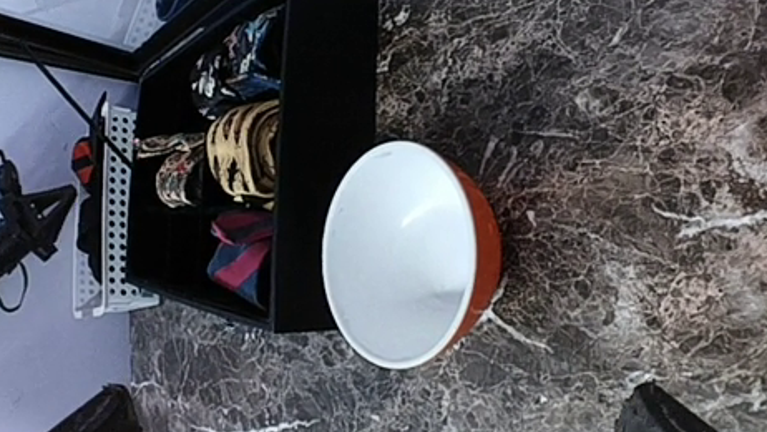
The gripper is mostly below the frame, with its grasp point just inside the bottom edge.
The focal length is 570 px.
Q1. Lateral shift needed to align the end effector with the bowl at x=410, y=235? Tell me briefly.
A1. Should be 18 millimeters to the right.

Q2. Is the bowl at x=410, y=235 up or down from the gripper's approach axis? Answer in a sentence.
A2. Go down.

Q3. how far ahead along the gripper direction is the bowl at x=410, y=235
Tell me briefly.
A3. About 209 millimeters along the axis.

